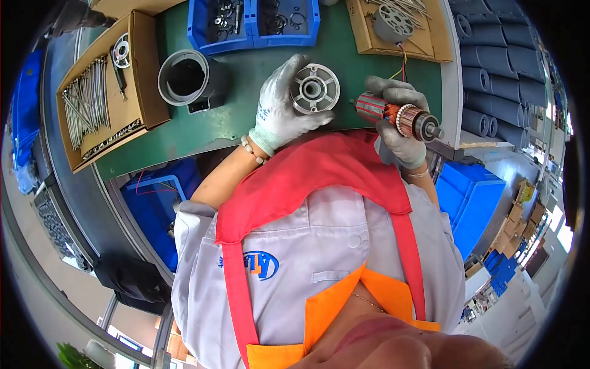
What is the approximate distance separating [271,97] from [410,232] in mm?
247

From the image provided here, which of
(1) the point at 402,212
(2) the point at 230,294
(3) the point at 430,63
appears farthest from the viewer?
(3) the point at 430,63

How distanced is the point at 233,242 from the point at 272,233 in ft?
0.137

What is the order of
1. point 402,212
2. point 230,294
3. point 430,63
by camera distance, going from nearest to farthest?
point 230,294
point 402,212
point 430,63

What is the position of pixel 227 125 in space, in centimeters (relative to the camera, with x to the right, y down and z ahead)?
(-12.6, -11.9, 35.5)

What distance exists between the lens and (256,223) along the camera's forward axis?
0.187m

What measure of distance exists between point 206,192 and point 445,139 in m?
0.572

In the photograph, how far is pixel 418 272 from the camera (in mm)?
153

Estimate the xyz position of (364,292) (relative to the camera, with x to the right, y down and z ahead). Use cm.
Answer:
(7.0, 10.2, 14.6)

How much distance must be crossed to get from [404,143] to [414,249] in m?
0.127

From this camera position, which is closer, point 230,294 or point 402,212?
point 230,294

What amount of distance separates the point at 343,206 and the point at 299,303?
11.2 cm

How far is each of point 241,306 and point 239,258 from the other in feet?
0.163

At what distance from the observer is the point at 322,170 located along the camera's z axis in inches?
9.20

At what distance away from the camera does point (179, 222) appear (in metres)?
0.280

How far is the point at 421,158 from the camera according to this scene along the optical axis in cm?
24.1

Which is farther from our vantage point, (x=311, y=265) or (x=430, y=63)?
(x=430, y=63)

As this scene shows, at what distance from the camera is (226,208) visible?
0.760 ft

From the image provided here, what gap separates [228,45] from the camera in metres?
0.254

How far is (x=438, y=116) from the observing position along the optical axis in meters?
0.363

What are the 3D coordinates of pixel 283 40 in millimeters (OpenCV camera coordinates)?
(-12, -245, 254)

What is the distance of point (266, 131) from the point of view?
27.6cm
